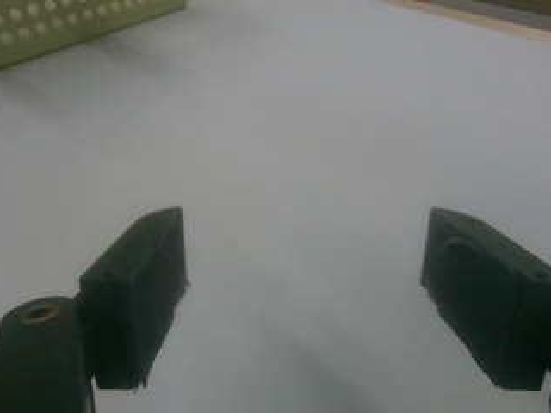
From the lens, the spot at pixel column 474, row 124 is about 25.5 cm away.
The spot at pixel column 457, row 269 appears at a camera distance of 8.3 cm.
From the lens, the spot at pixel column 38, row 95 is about 29.0 cm away.
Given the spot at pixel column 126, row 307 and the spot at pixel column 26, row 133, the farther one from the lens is the spot at pixel column 26, row 133.
